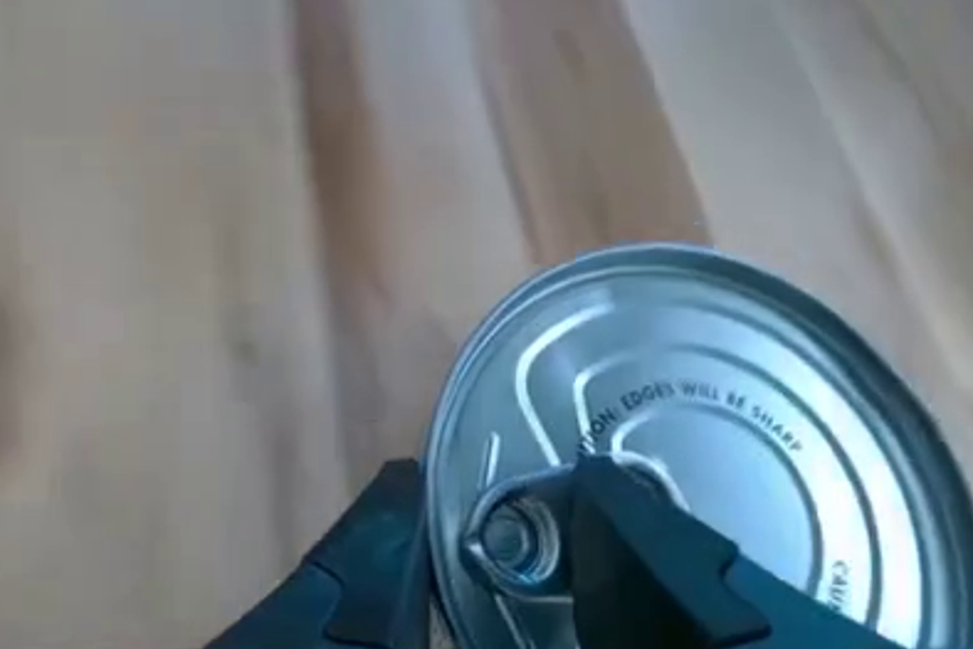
what correction lines the end effector up with the lid seen at (655,356)? horizontal and vertical
Say it as you would aloud.
two centimetres to the right, one centimetre up

What's the approach distance from the fingertips to the lid seen at (655,356)? Say it as you would aloud.
two centimetres

